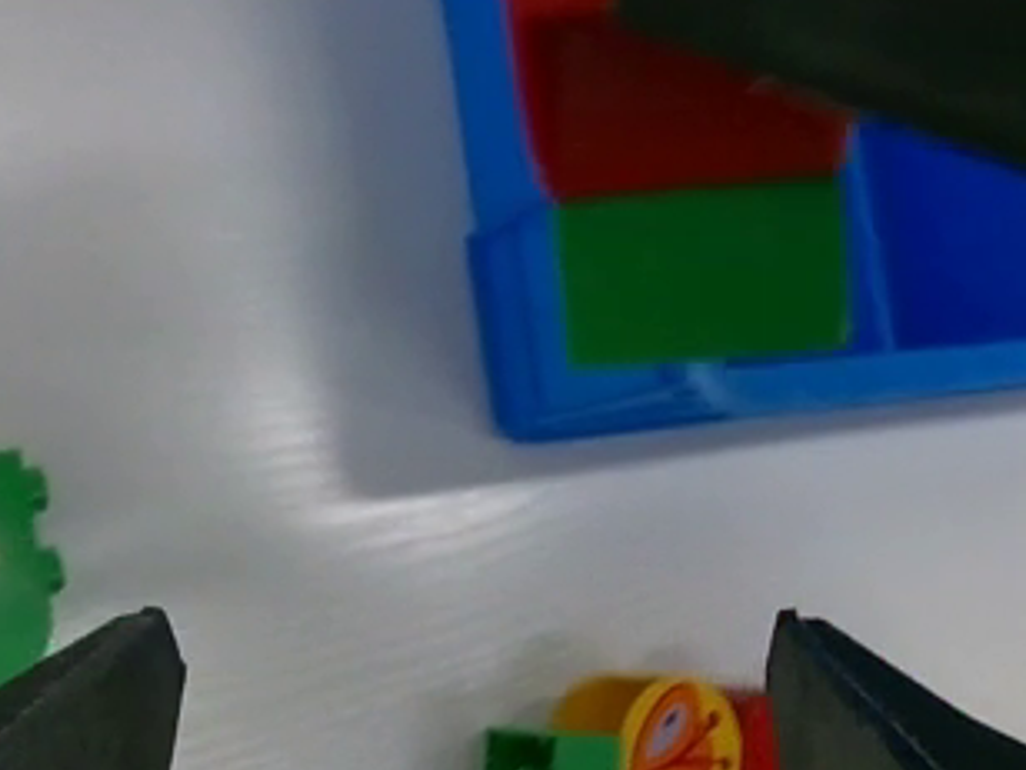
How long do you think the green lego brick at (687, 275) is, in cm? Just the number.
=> 3.1
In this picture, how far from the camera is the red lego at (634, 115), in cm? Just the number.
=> 13.1
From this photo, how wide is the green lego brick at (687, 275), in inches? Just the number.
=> 0.7
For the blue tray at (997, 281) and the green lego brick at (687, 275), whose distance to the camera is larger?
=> blue tray
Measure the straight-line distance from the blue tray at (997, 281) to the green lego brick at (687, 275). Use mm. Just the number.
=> 290
